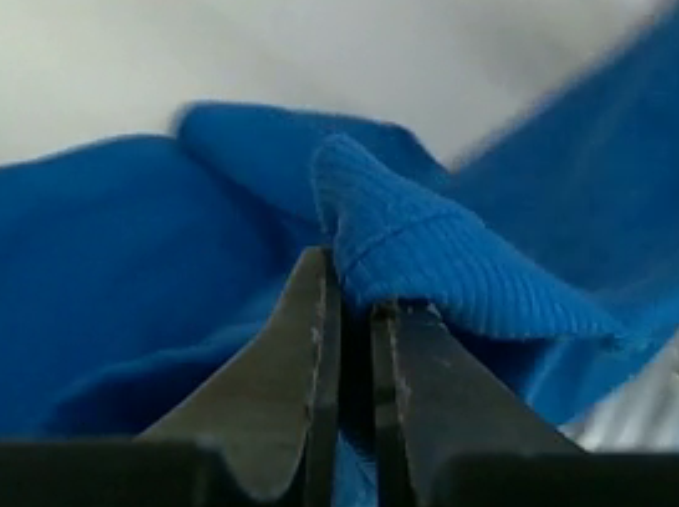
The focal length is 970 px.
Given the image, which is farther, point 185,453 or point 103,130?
point 103,130

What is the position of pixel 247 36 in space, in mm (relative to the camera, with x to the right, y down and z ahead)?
(-46, -110, 482)

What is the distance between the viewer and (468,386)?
9.4 centimetres

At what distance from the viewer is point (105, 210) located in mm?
421

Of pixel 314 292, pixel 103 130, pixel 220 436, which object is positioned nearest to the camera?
pixel 220 436

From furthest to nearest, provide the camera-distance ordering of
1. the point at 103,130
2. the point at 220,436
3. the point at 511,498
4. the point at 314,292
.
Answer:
the point at 103,130 → the point at 314,292 → the point at 220,436 → the point at 511,498

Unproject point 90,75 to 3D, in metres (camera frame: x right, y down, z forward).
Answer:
(-0.115, -0.083, 0.450)

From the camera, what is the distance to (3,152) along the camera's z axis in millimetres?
425

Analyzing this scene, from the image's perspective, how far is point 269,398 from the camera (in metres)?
0.091

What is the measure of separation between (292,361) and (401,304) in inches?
0.95

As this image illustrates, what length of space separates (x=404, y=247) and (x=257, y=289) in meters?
0.303

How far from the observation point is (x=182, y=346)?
1.314 ft

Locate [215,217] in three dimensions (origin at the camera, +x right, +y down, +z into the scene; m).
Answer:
(-0.055, -0.016, 0.432)

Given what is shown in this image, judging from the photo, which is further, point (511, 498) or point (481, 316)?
point (481, 316)

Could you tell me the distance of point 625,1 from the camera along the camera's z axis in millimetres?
569

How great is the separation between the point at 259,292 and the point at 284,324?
1.027 ft

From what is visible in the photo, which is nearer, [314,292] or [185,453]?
[185,453]

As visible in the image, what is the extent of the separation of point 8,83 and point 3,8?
4.1 centimetres

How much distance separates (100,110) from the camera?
44.5cm

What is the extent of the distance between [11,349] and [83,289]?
3.7cm

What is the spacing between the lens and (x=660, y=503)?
34 mm

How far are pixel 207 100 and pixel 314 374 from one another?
14.93 inches

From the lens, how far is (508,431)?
83 mm
